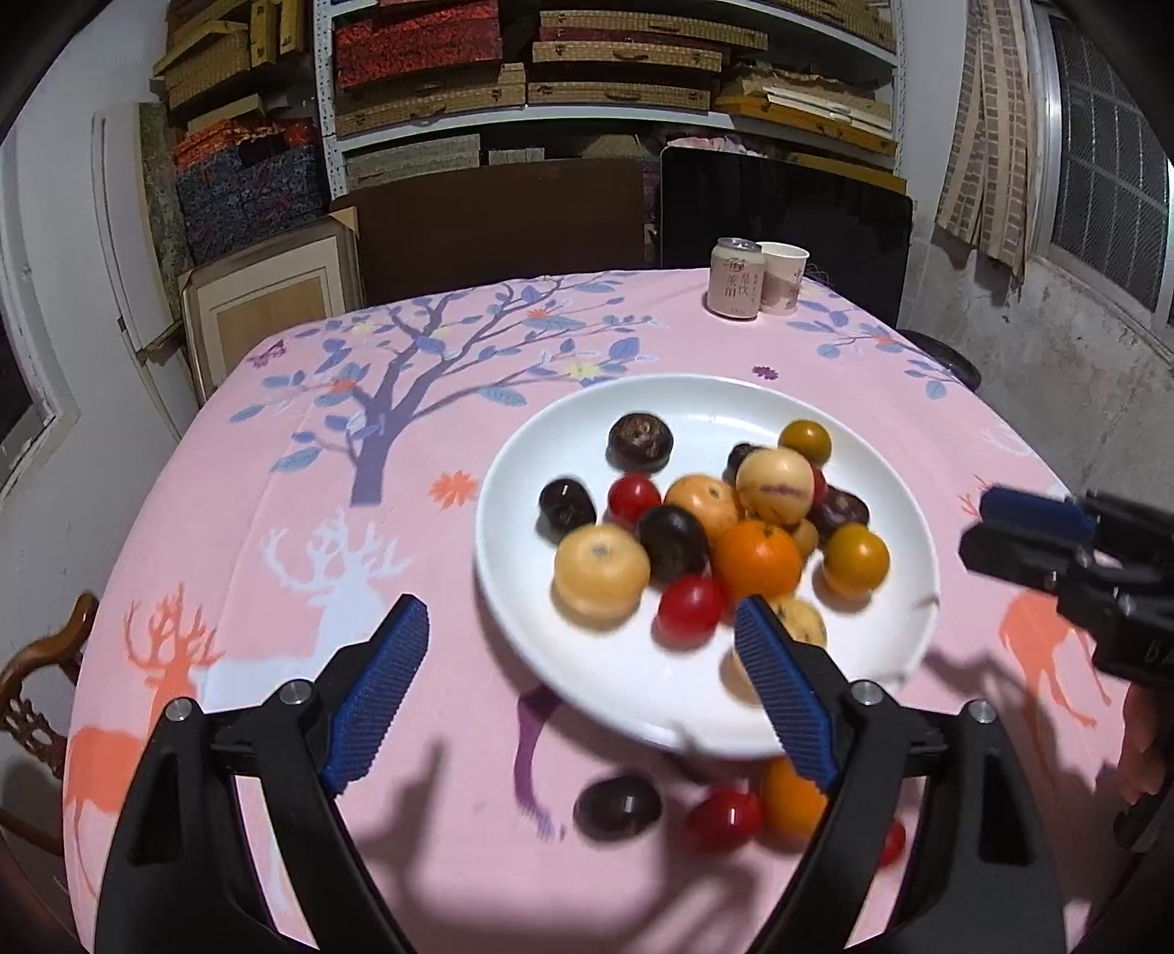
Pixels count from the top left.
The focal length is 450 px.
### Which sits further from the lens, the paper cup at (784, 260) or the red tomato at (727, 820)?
The paper cup.

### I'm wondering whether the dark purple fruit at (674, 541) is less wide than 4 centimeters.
Yes.

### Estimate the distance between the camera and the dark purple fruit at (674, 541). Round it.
20 centimeters.

